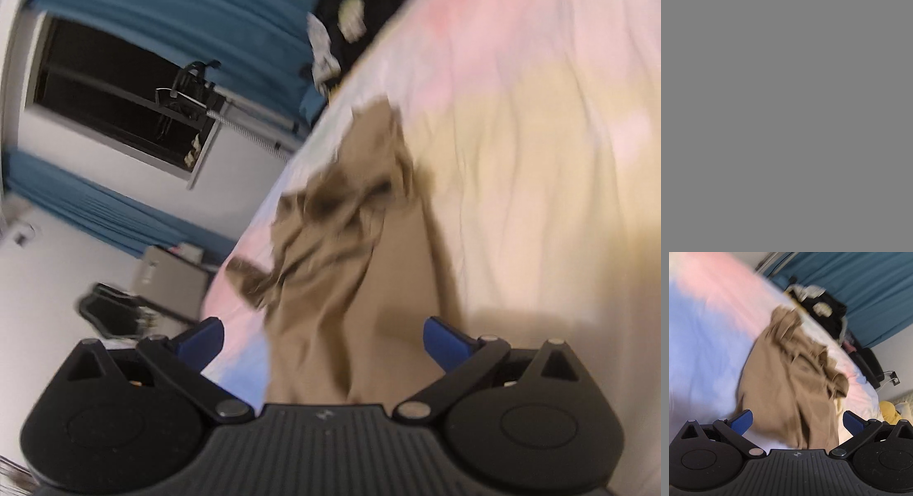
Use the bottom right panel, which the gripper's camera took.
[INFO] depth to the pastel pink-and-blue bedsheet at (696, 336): 180 millimetres
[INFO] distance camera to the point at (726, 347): 219 millimetres
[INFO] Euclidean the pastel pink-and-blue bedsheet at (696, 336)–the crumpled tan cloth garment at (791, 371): 181 millimetres
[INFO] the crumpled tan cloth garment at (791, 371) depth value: 261 millimetres
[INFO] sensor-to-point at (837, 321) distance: 1204 millimetres
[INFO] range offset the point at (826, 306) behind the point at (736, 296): 835 millimetres
